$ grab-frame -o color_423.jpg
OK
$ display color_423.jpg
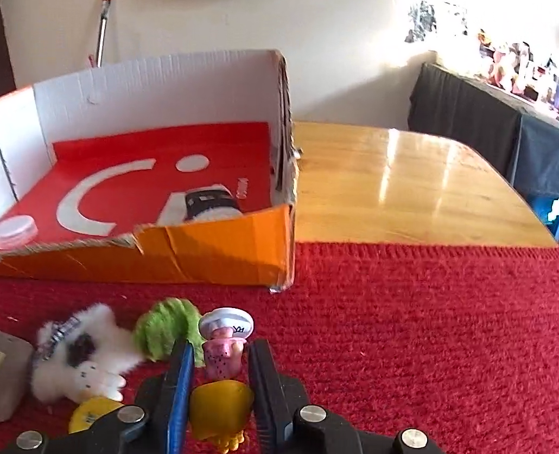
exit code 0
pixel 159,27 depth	110.0 centimeters.
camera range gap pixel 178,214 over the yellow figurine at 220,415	15.8 centimeters.
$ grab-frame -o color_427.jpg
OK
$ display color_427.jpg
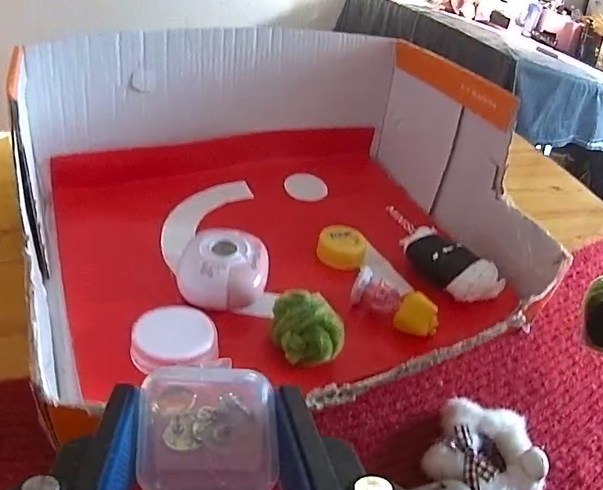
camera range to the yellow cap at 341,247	28.6 centimeters.
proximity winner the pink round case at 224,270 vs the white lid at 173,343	The white lid.
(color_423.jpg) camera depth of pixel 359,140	41.0 centimeters.
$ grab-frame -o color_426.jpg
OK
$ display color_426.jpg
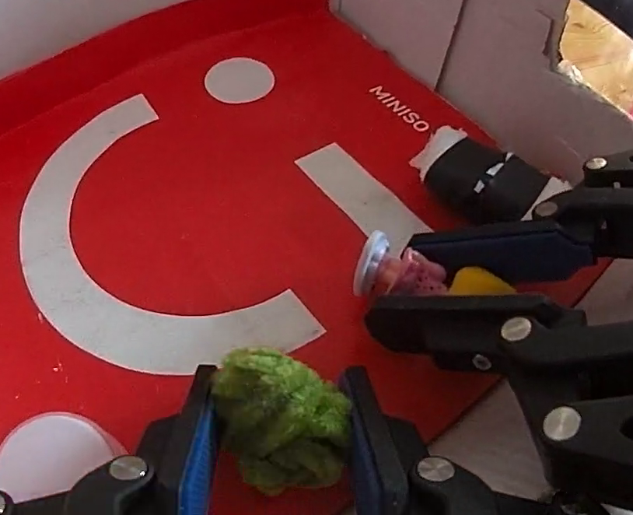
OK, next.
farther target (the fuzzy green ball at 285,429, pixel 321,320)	Pixel 321,320.
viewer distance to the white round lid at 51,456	9.9 centimeters.
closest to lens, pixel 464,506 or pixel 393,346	Pixel 464,506.
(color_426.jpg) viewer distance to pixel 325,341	14.3 centimeters.
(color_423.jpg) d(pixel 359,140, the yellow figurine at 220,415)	38.2 centimeters.
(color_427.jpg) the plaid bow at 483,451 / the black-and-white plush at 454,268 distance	10.9 centimeters.
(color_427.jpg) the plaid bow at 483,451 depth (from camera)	19.0 centimeters.
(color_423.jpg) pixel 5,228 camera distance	20.2 centimeters.
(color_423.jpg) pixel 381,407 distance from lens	13.2 centimeters.
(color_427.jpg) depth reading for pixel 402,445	20.1 centimeters.
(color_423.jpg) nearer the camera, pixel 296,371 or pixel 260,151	Pixel 296,371.
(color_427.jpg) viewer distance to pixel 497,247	30.4 centimeters.
